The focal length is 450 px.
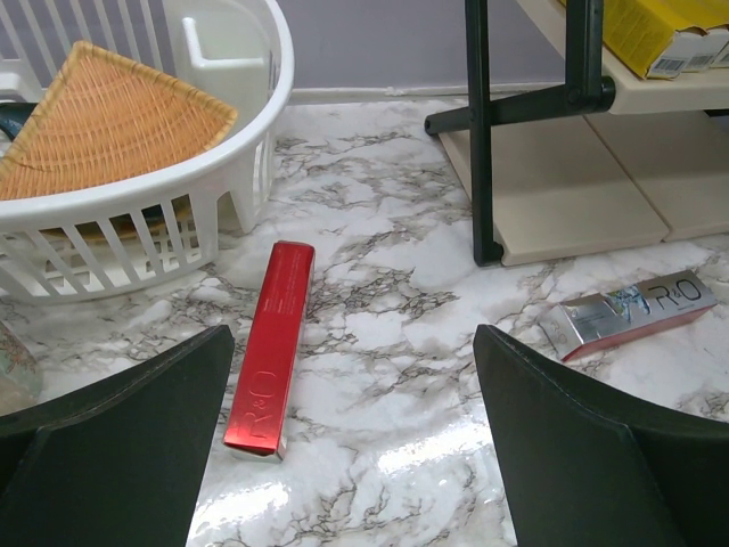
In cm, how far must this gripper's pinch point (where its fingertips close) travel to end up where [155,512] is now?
7.3

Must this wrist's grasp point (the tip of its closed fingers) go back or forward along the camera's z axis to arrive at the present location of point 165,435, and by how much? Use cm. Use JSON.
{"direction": "back", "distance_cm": 4.7}

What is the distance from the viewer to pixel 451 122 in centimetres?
55.5

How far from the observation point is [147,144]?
0.442 metres

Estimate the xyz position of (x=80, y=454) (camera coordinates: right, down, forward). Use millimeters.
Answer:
(-47, 29, 72)

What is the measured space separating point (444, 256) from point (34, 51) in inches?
19.62

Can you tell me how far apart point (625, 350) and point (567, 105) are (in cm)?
27.9

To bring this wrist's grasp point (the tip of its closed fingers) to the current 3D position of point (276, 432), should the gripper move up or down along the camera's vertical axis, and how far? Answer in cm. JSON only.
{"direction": "down", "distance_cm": 9.6}

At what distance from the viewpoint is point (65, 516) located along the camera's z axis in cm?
7.0

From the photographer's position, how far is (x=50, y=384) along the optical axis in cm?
36.8

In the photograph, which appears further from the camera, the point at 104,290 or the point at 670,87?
the point at 104,290

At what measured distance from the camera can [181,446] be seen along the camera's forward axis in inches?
4.35

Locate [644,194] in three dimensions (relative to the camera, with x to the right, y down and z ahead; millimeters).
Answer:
(361, -111, 577)

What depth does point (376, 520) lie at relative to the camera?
352 mm

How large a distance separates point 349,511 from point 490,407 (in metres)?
0.270

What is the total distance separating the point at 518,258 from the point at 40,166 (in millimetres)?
489

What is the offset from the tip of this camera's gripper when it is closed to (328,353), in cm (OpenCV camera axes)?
(-3.0, 5.2, 27.2)

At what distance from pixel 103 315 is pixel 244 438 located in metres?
0.191

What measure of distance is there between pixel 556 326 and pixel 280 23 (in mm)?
397

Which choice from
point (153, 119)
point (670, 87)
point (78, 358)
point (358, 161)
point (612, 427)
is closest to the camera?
point (612, 427)

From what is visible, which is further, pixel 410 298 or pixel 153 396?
pixel 410 298

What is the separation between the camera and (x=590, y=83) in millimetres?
313

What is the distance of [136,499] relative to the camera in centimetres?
9.0

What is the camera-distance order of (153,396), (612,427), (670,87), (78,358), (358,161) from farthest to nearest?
1. (358,161)
2. (78,358)
3. (670,87)
4. (153,396)
5. (612,427)

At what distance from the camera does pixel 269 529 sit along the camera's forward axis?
33.8 cm

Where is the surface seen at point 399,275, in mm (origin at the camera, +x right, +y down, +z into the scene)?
(34, -4, 481)

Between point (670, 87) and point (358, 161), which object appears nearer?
point (670, 87)
